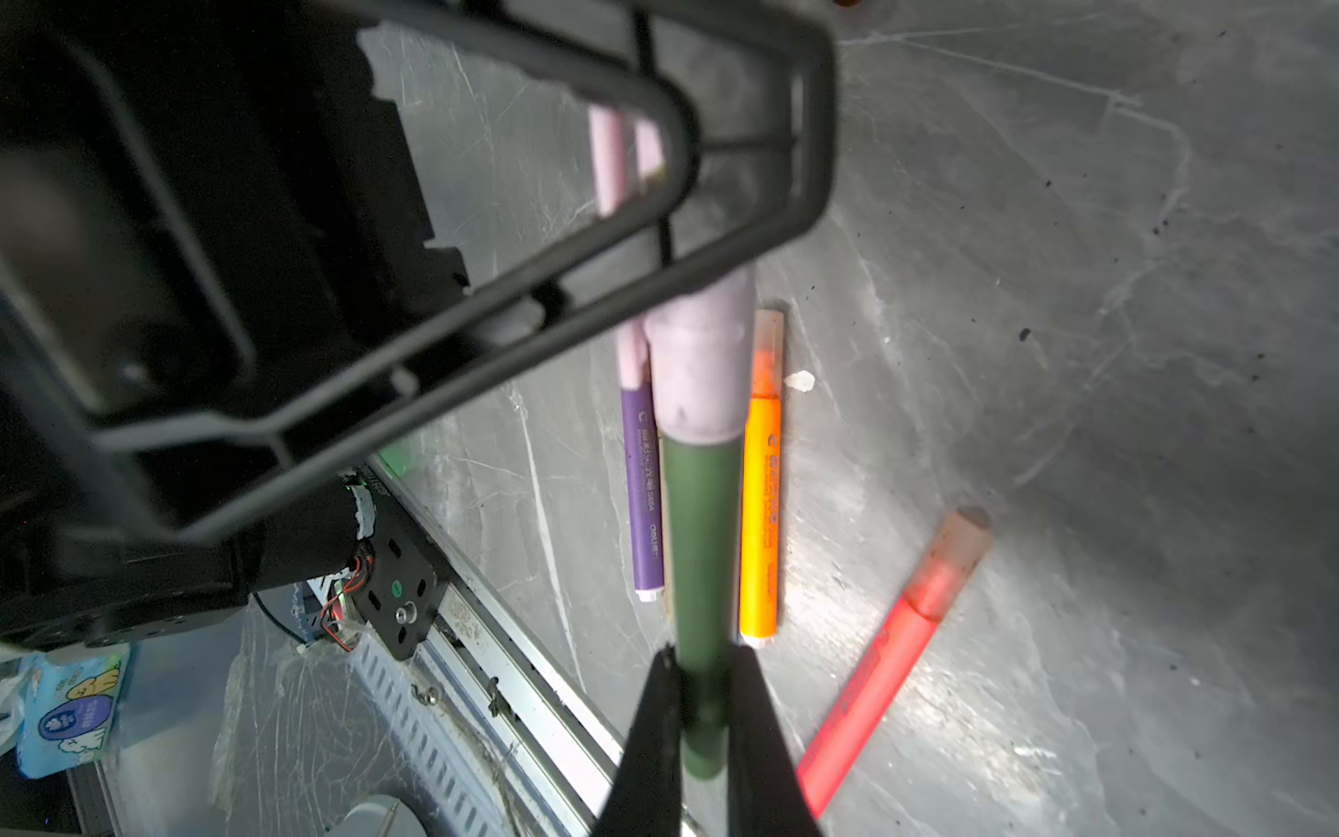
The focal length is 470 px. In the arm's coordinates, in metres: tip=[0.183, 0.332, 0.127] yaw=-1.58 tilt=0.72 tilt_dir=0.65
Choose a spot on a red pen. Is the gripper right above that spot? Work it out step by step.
Red pen: at (959, 545)
Going straight down, the gripper lands at: (826, 553)
Error right in the picture ~ 0.049 m
Error up in the picture ~ 0.009 m
Picture right, in the arm's axes = (cos(yaw), sin(yaw)) = (cos(-1.58), sin(-1.58)) = (-0.009, -1.000)
Picture up, in the arm's axes = (-sin(yaw), cos(yaw)) = (1.000, -0.009)
Move = error right * picture right + error up * picture up = 0.049 * (-0.009, -1.000) + 0.009 * (1.000, -0.009) = (0.009, -0.049) m
Target = tip + move = (0.183, 0.332) + (0.009, -0.049) = (0.192, 0.283) m
Length of the move = sqrt(0.009**2 + (-0.049)**2) = 0.050 m
Lined up (within 0.02 m)? 0.050 >= 0.02, so no
